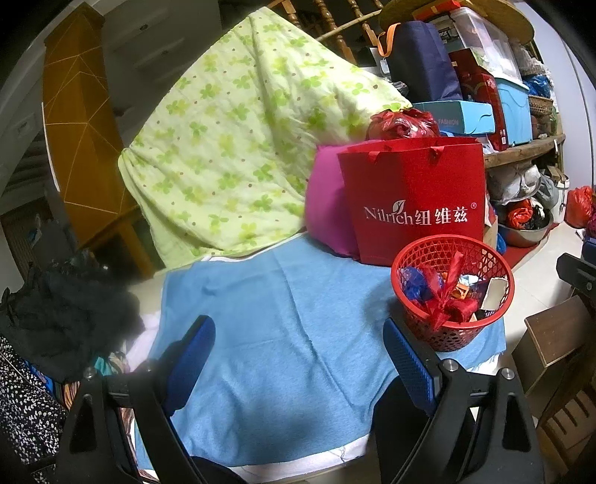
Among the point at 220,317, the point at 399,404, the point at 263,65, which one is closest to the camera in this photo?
the point at 399,404

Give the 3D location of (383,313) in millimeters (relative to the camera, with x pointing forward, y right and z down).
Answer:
(468, 191, 129)

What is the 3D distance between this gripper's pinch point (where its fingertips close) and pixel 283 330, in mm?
429

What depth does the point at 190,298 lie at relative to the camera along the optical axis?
796 millimetres

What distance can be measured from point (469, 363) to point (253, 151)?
1234 millimetres

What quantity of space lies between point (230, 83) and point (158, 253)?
1.063 m

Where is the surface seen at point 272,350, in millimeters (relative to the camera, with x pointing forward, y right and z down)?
(487, -57, 216)

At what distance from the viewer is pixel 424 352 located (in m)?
0.080

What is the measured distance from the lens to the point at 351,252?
27.27 inches

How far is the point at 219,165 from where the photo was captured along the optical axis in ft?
3.601

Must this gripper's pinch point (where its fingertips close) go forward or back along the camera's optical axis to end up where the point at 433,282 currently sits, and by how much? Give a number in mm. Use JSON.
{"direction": "forward", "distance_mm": 197}

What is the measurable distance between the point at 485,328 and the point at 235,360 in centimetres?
57.1

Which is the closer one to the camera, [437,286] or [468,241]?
[437,286]

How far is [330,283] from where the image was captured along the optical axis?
0.629m

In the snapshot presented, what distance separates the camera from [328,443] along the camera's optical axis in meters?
0.281

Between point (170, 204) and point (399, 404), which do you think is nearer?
point (399, 404)

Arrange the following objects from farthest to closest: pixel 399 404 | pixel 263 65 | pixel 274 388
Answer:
pixel 263 65, pixel 274 388, pixel 399 404

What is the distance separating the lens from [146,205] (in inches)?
41.68

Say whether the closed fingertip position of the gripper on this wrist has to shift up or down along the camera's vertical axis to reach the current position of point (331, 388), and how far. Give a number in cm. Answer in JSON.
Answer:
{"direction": "down", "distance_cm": 20.3}

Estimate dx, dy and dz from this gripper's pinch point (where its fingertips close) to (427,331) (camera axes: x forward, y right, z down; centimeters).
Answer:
(20.0, 22.3, 9.7)

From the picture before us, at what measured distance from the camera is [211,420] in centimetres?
35.3

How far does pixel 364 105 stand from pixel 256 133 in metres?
0.632

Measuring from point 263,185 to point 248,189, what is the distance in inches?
3.10

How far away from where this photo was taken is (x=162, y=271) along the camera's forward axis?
1053 millimetres

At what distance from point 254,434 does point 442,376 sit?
1.294 ft

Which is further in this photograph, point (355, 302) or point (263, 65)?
point (263, 65)

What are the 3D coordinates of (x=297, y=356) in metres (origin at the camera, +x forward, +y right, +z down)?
(0.447, 0.000, 0.213)
